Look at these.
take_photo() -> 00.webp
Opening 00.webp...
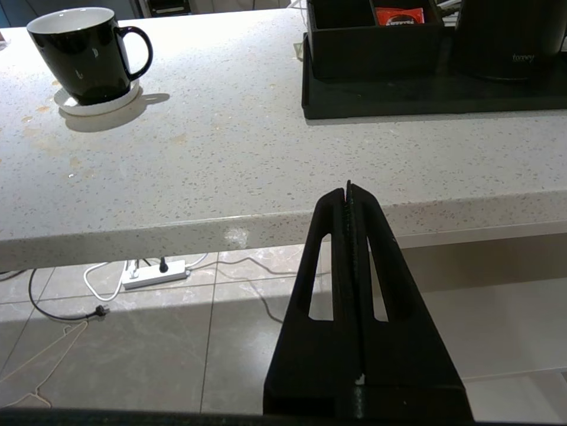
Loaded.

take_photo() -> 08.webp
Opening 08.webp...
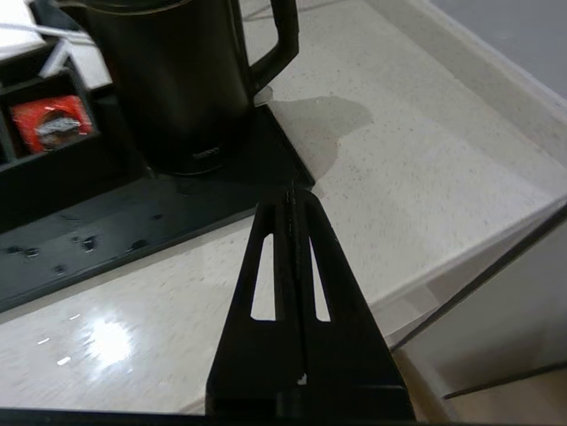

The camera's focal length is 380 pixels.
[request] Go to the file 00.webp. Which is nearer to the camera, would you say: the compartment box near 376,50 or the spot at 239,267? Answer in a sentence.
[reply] Of the compartment box near 376,50 and the spot at 239,267, the lower depth value goes to the compartment box near 376,50.
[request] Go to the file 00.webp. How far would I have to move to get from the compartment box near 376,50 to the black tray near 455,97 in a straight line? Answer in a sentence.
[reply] The distance from the compartment box near 376,50 to the black tray near 455,97 is 11.4 centimeters.
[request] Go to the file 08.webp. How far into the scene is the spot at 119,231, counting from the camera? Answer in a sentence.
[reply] The picture puts the spot at 119,231 at a depth of 36.3 centimeters.
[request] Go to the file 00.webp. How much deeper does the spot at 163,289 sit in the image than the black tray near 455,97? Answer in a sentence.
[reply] Subtracting the depth of the black tray near 455,97 from that of the spot at 163,289 gives 90.7 centimeters.
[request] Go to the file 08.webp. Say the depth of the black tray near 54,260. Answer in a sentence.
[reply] By my estimate, the black tray near 54,260 is 34.5 centimeters from the camera.
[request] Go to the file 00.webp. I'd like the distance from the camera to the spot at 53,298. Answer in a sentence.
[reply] The distance from the camera to the spot at 53,298 comes out to 135.8 centimeters.
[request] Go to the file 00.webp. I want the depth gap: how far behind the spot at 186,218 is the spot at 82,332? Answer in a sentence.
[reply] The difference in camera distance, the spot at 82,332 minus the spot at 186,218, is 93.3 centimeters.
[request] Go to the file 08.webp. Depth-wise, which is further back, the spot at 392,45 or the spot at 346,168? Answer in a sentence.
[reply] Depth comparison of the spot at 392,45 and the spot at 346,168: the farther is the spot at 392,45.
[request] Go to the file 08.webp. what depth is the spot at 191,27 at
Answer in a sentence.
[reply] The scene depth at the spot at 191,27 is 27.4 centimeters.
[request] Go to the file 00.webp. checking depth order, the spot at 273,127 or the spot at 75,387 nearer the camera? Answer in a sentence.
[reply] Looking at the spot at 273,127 and the spot at 75,387, the camera sits closer to the spot at 273,127.
